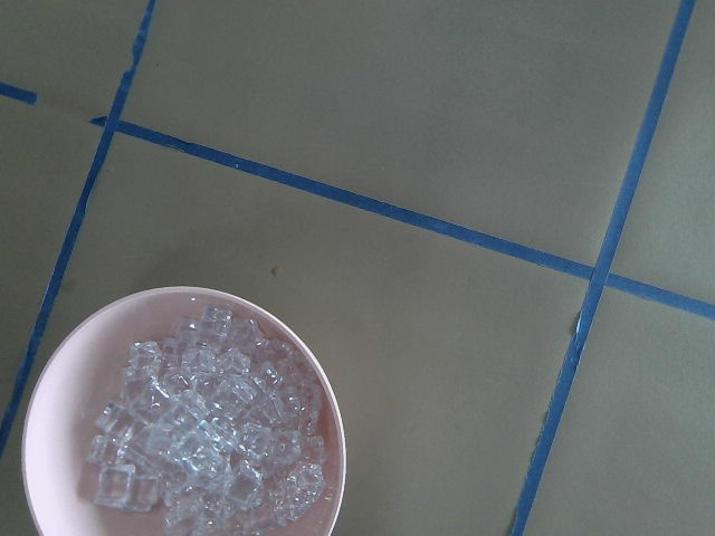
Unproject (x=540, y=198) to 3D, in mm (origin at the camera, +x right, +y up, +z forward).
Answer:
(136, 51, 387)

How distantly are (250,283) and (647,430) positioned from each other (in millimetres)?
313

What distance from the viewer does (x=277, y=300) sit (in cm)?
40.5

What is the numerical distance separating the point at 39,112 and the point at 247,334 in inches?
10.58

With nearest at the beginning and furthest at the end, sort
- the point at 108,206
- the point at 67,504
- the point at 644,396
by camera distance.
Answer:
the point at 67,504 → the point at 644,396 → the point at 108,206

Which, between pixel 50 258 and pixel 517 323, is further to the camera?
pixel 50 258

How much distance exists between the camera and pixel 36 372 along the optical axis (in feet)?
1.38

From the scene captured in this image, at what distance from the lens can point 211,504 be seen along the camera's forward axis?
0.36m

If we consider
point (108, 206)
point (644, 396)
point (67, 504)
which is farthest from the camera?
point (108, 206)

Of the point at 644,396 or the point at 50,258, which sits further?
the point at 50,258

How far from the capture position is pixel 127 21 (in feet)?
1.41

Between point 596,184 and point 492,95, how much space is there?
10.3 centimetres

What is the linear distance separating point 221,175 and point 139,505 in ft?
0.82

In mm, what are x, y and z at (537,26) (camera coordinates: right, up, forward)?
(136, 183, 393)

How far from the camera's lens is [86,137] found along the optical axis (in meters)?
0.43

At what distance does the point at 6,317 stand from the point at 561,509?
1.516 feet

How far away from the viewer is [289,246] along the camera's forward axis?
0.41 meters

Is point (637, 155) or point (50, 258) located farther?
point (50, 258)

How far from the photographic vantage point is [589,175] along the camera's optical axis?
0.38m

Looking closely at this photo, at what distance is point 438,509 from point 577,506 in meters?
0.10

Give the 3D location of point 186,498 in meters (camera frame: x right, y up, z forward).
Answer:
(-0.121, -0.162, 0.360)

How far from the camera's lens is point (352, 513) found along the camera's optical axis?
1.278 ft

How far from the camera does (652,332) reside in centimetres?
37.4
